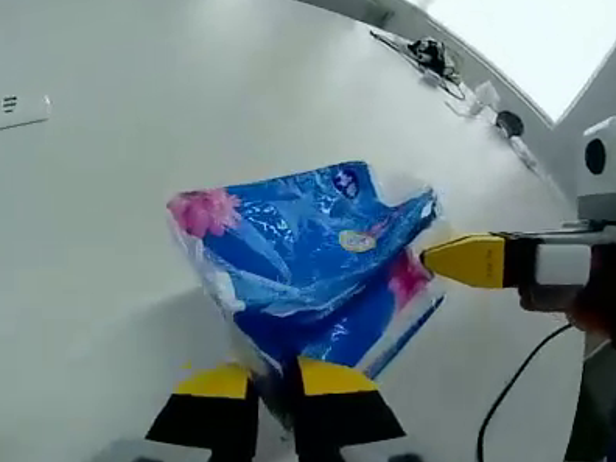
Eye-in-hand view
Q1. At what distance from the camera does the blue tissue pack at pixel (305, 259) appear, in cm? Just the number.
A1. 12.6

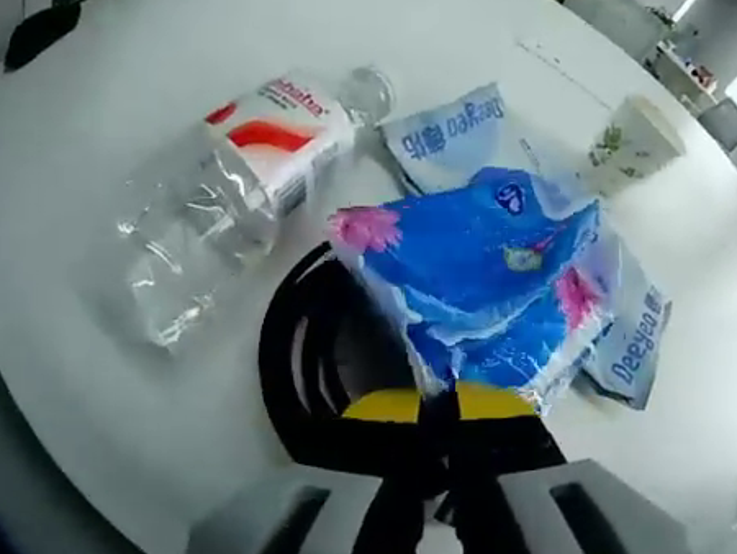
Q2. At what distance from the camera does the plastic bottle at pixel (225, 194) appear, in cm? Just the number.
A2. 10.9

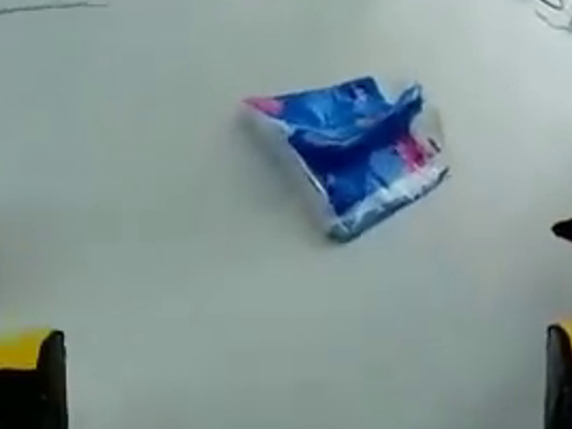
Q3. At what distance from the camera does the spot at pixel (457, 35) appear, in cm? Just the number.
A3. 51.7

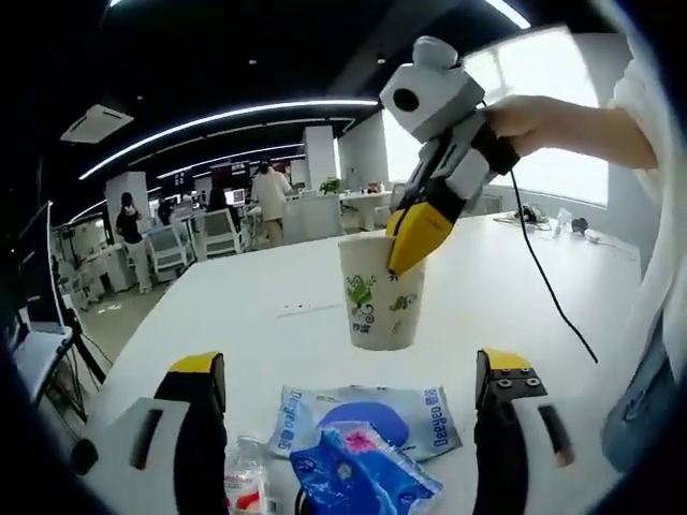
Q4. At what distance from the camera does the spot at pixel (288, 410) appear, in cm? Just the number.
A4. 22.7

